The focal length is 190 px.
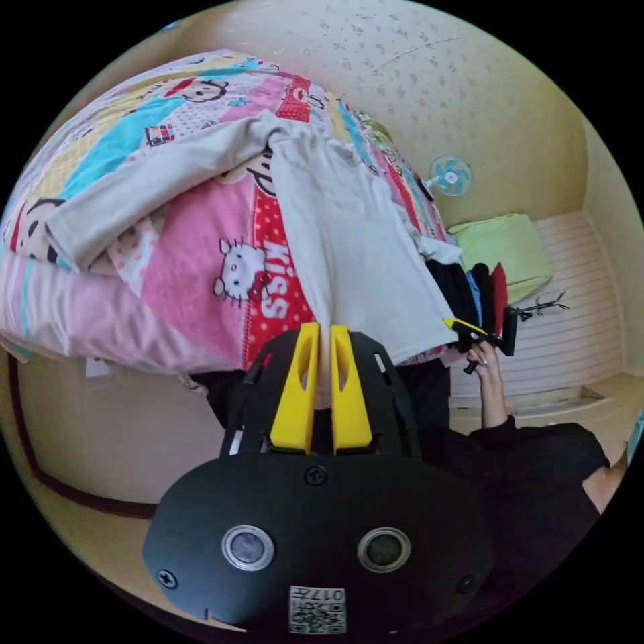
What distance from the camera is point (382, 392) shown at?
0.258ft

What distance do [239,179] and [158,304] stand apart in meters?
0.226

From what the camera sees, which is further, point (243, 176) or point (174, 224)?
point (243, 176)

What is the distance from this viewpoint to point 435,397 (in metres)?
0.527

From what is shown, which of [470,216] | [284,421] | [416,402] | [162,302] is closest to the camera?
[284,421]

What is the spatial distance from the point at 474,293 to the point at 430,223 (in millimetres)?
652

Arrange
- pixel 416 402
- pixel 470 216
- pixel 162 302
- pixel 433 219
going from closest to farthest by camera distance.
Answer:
pixel 162 302
pixel 416 402
pixel 433 219
pixel 470 216

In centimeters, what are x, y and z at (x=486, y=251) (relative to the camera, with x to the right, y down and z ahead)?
(179.4, -84.7, 153.7)

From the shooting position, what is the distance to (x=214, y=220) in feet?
0.610

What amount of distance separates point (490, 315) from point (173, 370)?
84.1 cm

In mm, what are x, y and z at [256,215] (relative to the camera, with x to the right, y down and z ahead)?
(-95, -156, 227)

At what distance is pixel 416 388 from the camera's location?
1.760 feet

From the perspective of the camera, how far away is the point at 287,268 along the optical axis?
238 mm

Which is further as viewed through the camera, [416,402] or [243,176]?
[416,402]

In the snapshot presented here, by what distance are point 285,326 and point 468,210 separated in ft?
7.835

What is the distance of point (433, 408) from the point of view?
508 millimetres

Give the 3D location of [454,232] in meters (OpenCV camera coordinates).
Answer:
(1.511, -1.116, 1.735)

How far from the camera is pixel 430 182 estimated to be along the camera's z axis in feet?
3.696

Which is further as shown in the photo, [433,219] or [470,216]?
[470,216]

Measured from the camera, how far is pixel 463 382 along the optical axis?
204.9 centimetres

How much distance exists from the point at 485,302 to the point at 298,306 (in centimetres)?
68.4

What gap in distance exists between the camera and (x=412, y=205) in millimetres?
784

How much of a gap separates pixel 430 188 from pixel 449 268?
3.673 ft
